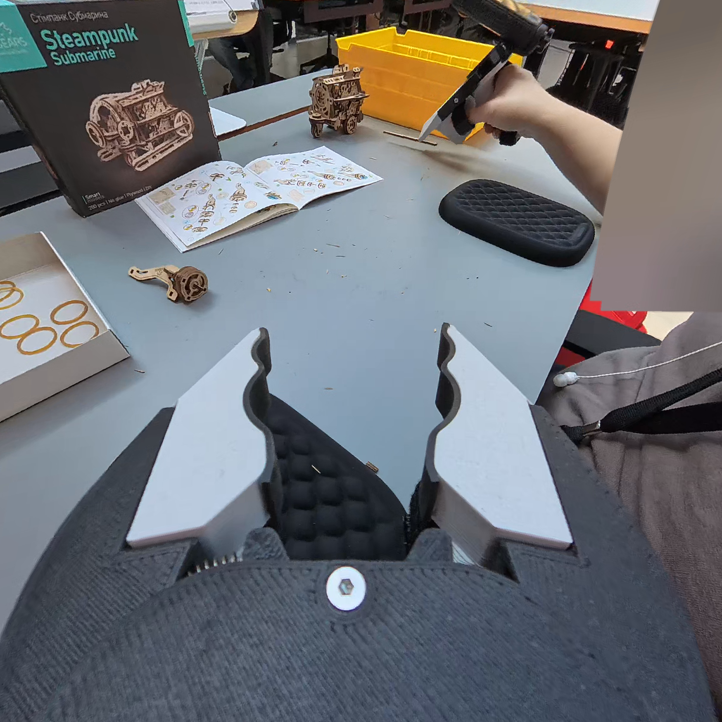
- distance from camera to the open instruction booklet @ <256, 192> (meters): 0.41
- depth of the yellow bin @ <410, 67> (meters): 0.55
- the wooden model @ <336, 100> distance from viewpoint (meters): 0.52
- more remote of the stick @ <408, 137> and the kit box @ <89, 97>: stick
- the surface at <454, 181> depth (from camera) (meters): 0.50
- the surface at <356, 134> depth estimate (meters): 0.59
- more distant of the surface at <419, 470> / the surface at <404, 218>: surface at <404, 218>
